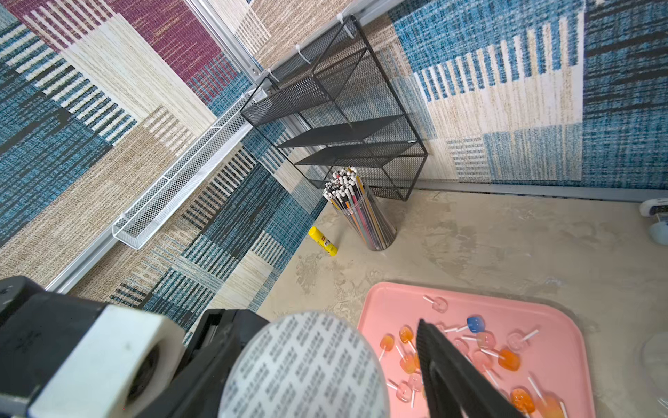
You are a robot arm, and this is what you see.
**Question:** How far off is the pink tray at pixel (555, 356) from whoever took this picture in meters? Answer in a sentence.
**Answer:** It's 0.289 meters away.

**Question:** What's the lateral misalignment of the pink tray at pixel (555, 356) relative to the jaws in meters? Tell me briefly.
**Answer:** Something like 0.277 meters to the right.

**Question:** In the end effector frame, what up/down move lines me up with the pink tray at pixel (555, 356) in meters? Tell me briefly.
**Answer:** Roughly 0.195 meters down.

